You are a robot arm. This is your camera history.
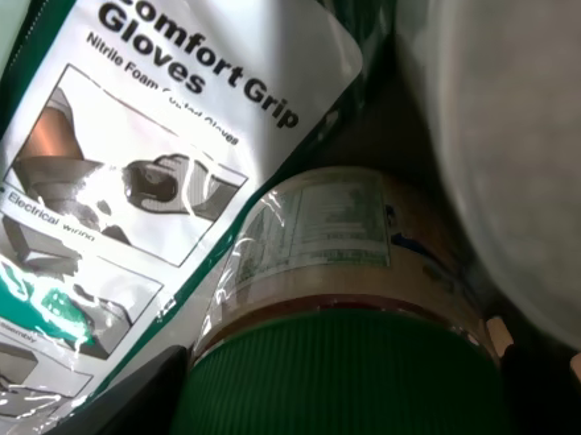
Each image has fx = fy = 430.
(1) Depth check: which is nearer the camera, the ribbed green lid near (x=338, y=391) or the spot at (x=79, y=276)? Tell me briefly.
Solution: The nearer one is the ribbed green lid near (x=338, y=391).
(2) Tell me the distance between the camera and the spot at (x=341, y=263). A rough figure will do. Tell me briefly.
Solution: The camera is 8 centimetres from the spot at (x=341, y=263).
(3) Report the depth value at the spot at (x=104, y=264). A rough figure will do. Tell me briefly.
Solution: Somewhere near 13 centimetres.
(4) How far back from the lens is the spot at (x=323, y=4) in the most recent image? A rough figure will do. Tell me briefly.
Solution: It's about 10 centimetres away.
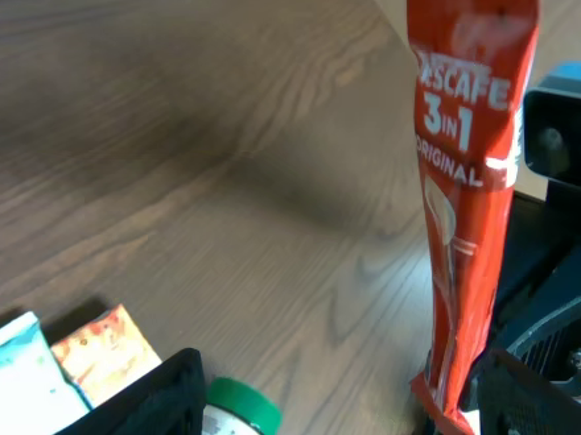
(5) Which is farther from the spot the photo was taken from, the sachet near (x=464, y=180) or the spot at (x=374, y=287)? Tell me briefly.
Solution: The spot at (x=374, y=287) is the more distant one.
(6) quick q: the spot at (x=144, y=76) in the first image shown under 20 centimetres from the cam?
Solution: Yes
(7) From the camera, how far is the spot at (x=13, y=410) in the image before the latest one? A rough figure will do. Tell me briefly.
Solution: Estimated at 17 centimetres.
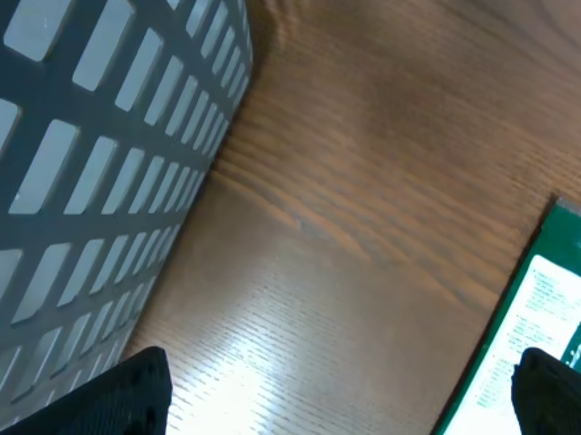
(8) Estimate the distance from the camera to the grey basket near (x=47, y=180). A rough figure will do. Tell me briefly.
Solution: I'd estimate 12 centimetres.
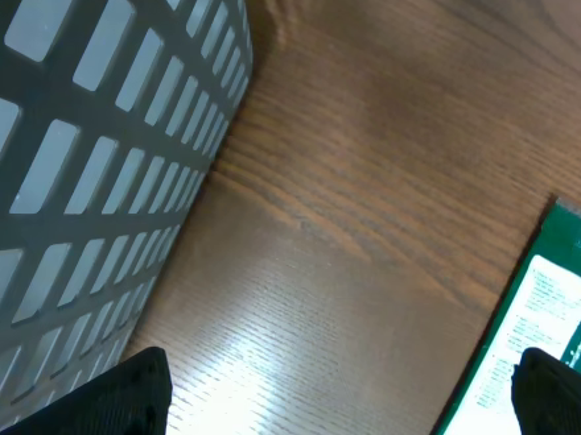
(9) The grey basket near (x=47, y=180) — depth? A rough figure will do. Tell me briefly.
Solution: Estimated at 12 centimetres.
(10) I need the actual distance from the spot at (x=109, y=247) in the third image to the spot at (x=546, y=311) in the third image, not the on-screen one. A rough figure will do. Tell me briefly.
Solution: It's about 29 centimetres.
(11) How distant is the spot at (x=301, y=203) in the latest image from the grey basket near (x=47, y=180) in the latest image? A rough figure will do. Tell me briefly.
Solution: Roughly 22 centimetres.
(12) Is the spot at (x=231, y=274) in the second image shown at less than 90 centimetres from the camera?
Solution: Yes
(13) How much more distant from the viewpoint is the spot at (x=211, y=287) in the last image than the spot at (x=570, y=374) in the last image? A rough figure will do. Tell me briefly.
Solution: Roughly 26 centimetres.
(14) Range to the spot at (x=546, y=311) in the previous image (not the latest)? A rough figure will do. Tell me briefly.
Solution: It's roughly 29 centimetres from the lens.
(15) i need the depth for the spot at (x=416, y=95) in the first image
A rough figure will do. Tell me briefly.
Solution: The depth is 11 centimetres.
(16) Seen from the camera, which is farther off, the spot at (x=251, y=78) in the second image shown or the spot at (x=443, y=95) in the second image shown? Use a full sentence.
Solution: The spot at (x=251, y=78) in the second image shown is further.
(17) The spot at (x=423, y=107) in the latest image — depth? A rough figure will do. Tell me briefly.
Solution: Roughly 32 centimetres from the viewpoint.
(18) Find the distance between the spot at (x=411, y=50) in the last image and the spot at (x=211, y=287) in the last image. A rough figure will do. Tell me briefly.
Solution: Somewhere around 23 centimetres.
